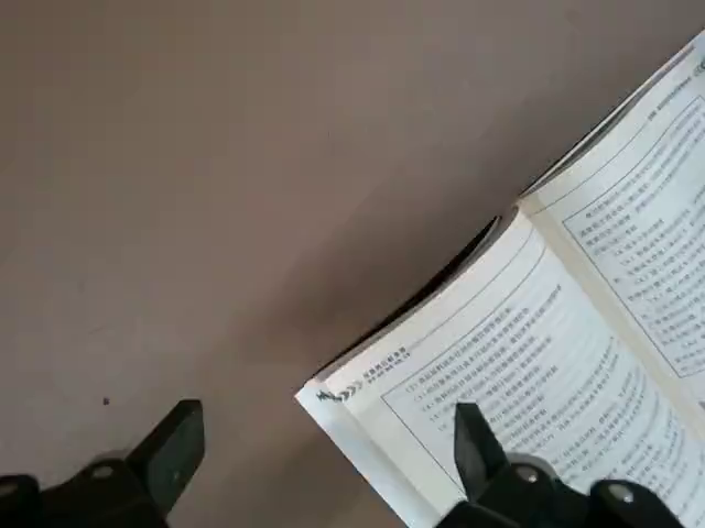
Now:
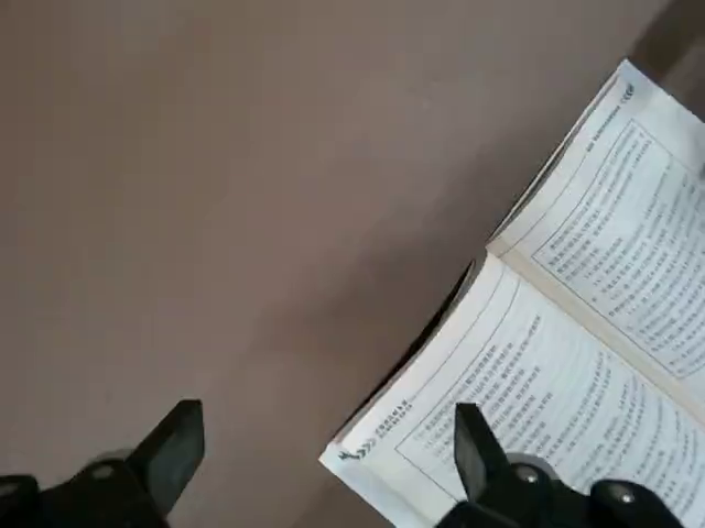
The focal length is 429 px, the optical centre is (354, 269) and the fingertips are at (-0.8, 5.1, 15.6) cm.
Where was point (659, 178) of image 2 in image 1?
out of view
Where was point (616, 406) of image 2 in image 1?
[616, 392]
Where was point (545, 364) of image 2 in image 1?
[557, 336]
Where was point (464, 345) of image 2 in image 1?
[477, 302]
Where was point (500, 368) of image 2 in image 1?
[511, 331]
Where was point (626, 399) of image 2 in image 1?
[627, 388]
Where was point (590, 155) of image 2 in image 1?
[651, 124]
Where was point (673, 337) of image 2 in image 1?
[687, 333]
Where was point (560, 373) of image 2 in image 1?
[569, 348]
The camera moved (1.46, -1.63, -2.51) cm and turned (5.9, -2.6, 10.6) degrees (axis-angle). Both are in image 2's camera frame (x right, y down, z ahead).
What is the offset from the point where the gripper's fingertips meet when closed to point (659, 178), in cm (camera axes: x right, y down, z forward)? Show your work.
Same point in image 1: out of view, so can't triangulate
Depth by eye ≈ 27.1 cm
Right of the camera ≈ 19.5 cm
Down from the camera ≈ -5.8 cm
From the fingertips = (right, down, depth) − fingertips = (19.5, -5.8, 27.1) − (-0.8, 5.1, 15.6) = (20.3, -10.9, 11.5) cm
Is that point where the fingertips would close? no
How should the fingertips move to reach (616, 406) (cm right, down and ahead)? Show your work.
Same point in image 1: (616, 392)
Lens distortion: small
With the camera's turn undone = (616, 392) rotated by (-5.9, 2.6, -10.6) degrees = (676, 390)
Parallax in x = 676 − 616 = 60 px
Pixels from centre = 676 − 354 = 322 px
Depth = (focal length × move right − pixels from centre × move ahead) / parallax = (429 × 1.46 − 322 × (-2.51)) / 60 = (626.34 − (-808.22)) / 60 = 1434.56 / 60 = 23.9 cm
Right of the camera ≈ 14.8 cm
Down from the camera ≈ 7.7 cm
From the fingertips = (right, down, depth) − fingertips = (14.8, 7.7, 23.9) − (-0.8, 5.1, 15.6) = (15.6, 2.6, 8.3) cm
Is that point where the fingertips would close? no
